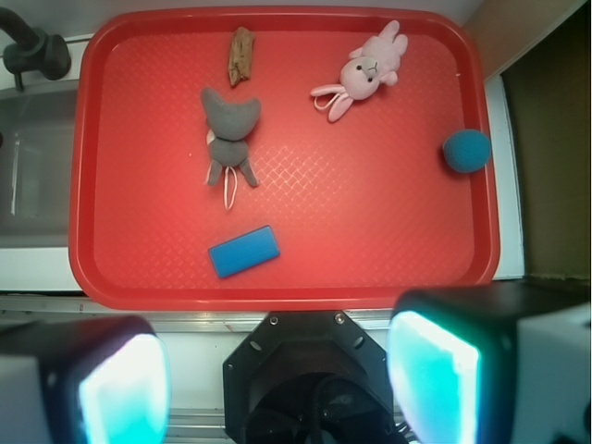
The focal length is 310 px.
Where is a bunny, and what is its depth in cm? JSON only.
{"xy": [363, 72], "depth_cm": 29.3}
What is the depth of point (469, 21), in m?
0.32
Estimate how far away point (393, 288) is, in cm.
29.8
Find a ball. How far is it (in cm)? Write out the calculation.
Pixel: (466, 151)
Endpoints: (442, 151), (490, 151)
Span in the image = 490 - 442 = 48 px
Real span ≈ 4.5 cm
Distance = focal length × real span / span in the image = 310 × 4.5 / 48 = 29.1 cm
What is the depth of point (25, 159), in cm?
31.4
